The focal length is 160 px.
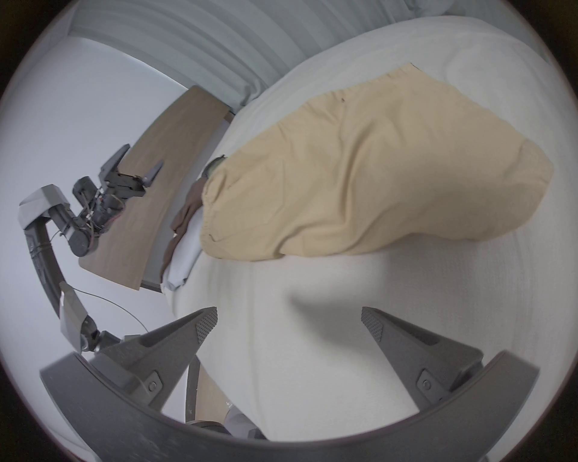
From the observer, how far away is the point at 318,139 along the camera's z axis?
0.18m

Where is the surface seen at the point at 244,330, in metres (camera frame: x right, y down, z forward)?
(-0.056, 0.128, 0.178)

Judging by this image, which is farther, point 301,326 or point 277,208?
point 277,208

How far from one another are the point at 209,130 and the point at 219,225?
3.814 feet

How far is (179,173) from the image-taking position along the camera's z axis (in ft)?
2.72

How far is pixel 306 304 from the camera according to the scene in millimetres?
140

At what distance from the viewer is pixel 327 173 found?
0.15 meters

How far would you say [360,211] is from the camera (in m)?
0.12

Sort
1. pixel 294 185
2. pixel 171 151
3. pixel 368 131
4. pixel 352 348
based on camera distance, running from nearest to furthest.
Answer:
pixel 352 348, pixel 368 131, pixel 294 185, pixel 171 151

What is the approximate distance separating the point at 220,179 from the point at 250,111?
779 mm

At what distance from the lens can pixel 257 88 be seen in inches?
36.26

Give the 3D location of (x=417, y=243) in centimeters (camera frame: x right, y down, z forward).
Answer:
(9.7, 0.9, 9.7)

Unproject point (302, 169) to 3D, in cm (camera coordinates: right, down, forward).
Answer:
(1.7, -7.6, 18.4)

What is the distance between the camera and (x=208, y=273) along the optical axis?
30.0 cm

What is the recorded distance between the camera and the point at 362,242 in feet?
0.39

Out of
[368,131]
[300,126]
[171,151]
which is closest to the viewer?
[368,131]

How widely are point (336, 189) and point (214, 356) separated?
0.964ft

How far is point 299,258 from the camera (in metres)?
0.17

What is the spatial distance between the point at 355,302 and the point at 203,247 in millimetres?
277

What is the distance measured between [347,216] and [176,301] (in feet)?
1.73

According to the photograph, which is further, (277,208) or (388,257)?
(277,208)

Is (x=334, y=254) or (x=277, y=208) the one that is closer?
(x=334, y=254)

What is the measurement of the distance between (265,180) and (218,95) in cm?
135.0
